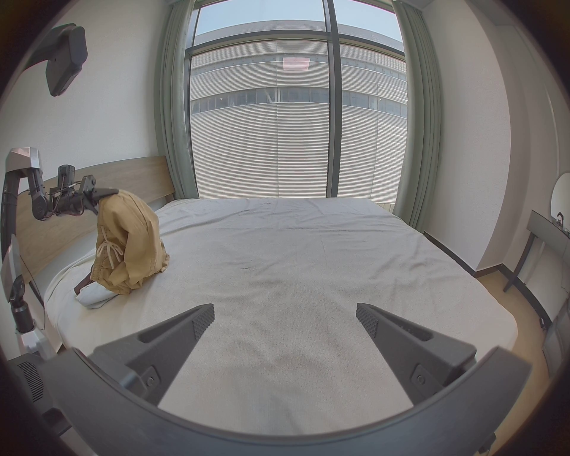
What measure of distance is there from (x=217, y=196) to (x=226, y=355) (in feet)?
5.10

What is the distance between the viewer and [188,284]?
16.68 inches

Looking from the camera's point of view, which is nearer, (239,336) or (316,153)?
(239,336)

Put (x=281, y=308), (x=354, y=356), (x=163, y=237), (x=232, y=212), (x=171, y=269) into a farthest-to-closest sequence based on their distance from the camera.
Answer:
(x=232, y=212)
(x=163, y=237)
(x=171, y=269)
(x=281, y=308)
(x=354, y=356)

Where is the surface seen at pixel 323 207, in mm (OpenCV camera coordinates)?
(284, -149, 1089)

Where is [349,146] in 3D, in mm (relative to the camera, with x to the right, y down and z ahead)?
(600, -752, 1242)

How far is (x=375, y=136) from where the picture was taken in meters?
1.18

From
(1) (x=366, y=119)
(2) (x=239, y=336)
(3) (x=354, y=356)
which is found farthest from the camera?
(1) (x=366, y=119)

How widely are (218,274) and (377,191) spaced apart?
5.186 feet

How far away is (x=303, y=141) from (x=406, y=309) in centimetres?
146.3

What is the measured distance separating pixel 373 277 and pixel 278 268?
31.0 cm

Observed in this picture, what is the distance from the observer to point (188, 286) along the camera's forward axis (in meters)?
0.42

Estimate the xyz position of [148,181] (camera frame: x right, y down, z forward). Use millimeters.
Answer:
(-1184, -405, 1027)

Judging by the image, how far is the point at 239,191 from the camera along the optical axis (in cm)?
152.8

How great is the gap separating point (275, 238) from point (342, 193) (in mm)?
1035

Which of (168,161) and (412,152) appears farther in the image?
(168,161)

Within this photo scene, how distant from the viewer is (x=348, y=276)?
0.45 meters

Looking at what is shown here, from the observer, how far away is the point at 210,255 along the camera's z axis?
56.5 centimetres

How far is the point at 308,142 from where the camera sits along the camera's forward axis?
1.33 metres

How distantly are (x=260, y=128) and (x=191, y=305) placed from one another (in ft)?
4.85

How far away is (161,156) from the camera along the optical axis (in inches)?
45.38

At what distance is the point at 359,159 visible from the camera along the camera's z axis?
4.210 ft

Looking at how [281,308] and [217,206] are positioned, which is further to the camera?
[217,206]
